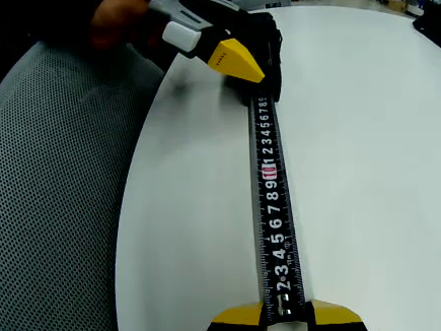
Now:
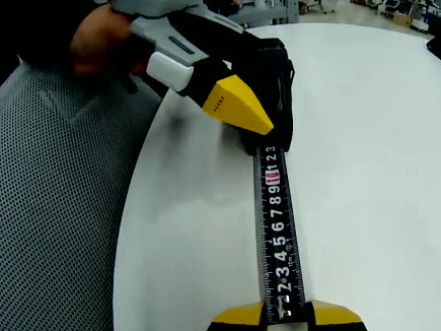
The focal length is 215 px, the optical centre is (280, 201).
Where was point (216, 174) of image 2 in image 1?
[216, 126]
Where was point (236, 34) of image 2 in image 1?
[233, 11]
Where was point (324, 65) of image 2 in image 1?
[314, 40]
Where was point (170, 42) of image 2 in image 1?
[182, 14]
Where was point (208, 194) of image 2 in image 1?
[209, 142]
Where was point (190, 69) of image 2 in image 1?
[198, 33]
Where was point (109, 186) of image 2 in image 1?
[117, 147]
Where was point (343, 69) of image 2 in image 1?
[331, 44]
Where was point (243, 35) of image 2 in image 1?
[239, 11]
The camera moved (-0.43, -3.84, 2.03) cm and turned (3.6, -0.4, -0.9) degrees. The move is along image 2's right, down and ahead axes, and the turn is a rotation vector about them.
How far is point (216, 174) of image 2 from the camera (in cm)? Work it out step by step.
Same point in image 1: (216, 126)
Lens distortion: too large to triangulate
Depth by eye ≈ 17.9 cm
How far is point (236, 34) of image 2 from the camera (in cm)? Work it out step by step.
Same point in image 1: (233, 11)
Lens distortion: too large to triangulate
Depth by eye ≈ 15.5 cm
